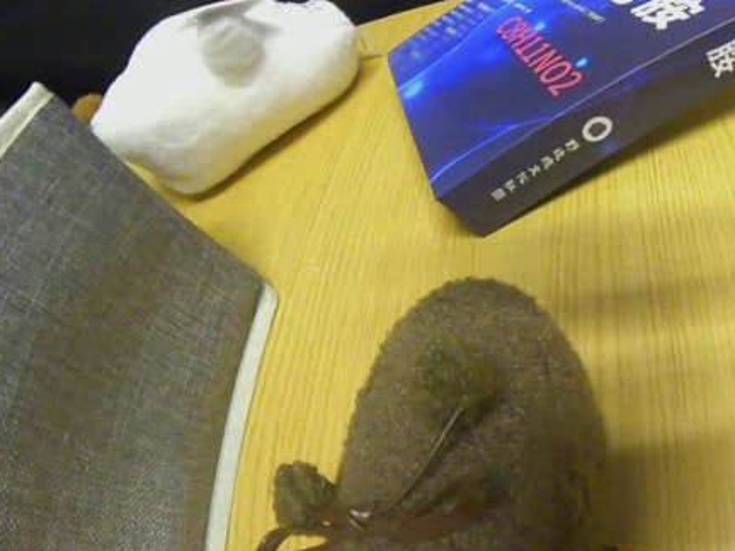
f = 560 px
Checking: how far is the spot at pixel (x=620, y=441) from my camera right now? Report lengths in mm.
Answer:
164 mm
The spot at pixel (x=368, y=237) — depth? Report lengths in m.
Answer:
0.300 m
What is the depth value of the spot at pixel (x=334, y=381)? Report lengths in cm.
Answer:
24.7 cm
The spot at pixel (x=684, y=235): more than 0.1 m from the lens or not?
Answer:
yes
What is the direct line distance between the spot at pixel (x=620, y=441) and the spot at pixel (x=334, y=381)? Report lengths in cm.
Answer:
12.9 cm
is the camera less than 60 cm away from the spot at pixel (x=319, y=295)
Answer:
yes
